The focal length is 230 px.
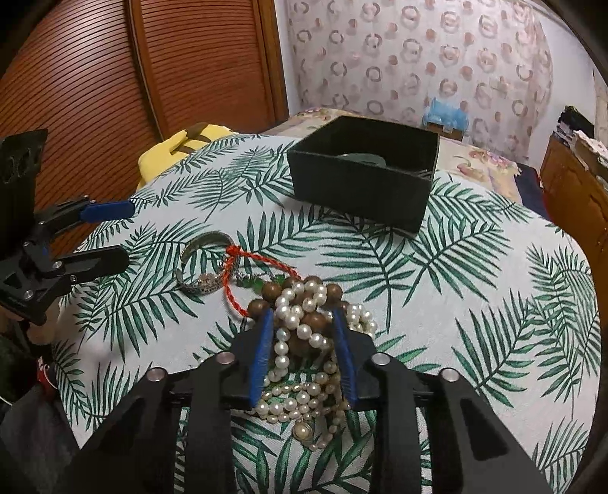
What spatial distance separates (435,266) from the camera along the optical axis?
16.4 cm

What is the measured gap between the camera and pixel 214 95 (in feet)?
2.736

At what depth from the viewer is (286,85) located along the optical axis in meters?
1.856

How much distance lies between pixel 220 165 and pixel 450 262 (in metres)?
0.328

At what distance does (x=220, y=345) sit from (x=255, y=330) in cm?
6.4

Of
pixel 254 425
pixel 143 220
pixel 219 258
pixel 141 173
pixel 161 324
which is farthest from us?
pixel 141 173

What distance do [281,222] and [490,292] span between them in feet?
0.643

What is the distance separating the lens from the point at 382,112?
168.0cm

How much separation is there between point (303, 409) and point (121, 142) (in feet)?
3.189

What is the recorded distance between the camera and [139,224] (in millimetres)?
256

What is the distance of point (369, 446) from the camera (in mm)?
93

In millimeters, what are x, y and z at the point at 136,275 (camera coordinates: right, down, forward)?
(-172, 20, 196)

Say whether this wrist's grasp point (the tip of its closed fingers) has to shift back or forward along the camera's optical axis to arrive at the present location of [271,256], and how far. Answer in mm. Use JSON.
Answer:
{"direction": "forward", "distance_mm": 62}

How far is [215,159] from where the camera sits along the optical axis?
34.8 centimetres

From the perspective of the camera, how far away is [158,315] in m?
0.164

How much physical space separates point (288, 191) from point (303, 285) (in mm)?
146

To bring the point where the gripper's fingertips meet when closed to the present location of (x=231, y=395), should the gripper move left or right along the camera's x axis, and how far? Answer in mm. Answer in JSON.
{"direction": "left", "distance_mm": 24}

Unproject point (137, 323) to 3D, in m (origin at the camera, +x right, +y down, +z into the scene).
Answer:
(-0.142, 0.058, 0.158)

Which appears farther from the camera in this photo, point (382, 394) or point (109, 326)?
point (109, 326)

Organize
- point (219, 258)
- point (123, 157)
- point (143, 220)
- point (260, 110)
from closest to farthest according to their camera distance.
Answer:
1. point (219, 258)
2. point (143, 220)
3. point (123, 157)
4. point (260, 110)

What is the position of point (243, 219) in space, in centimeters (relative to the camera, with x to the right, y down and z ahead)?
(-6.0, -3.7, 22.8)

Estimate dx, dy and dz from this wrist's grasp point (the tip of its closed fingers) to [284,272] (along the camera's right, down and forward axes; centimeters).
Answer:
(-1.5, -2.4, 5.0)

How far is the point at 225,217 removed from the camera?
23.4 centimetres

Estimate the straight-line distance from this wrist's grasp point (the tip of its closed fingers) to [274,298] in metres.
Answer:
0.022

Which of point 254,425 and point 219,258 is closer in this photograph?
point 254,425

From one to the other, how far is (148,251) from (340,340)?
9.00 inches
